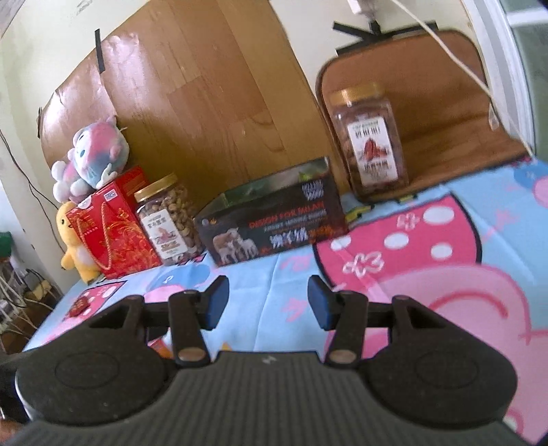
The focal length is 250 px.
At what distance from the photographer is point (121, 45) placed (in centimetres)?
40.0

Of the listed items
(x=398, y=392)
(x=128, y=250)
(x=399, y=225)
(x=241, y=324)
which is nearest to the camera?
(x=398, y=392)

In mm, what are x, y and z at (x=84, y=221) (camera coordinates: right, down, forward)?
(-397, 3, 455)

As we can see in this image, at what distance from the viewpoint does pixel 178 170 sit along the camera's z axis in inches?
20.71

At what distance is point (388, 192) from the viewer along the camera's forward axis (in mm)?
351

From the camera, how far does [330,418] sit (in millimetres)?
36

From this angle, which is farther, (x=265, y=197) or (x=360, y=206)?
(x=360, y=206)

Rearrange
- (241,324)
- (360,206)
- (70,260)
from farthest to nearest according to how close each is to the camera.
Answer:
(70,260), (360,206), (241,324)

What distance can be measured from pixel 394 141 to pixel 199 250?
0.373 meters

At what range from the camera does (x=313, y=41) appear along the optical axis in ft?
1.227

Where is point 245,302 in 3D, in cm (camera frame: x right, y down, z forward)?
(-2.3, 9.0, 27.0)

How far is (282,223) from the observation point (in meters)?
0.320

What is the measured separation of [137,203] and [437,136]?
577 mm

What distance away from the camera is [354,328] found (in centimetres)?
6.8

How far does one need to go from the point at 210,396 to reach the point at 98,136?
54.7 centimetres

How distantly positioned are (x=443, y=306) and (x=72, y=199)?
2.210 ft

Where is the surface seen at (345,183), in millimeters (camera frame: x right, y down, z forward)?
(145, -67, 452)

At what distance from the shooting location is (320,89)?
404 millimetres

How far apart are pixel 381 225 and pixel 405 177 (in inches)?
4.30

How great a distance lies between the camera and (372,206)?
1.125 ft

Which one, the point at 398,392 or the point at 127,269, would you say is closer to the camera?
the point at 398,392

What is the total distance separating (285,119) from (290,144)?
0.050m

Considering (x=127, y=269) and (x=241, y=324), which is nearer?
(x=241, y=324)
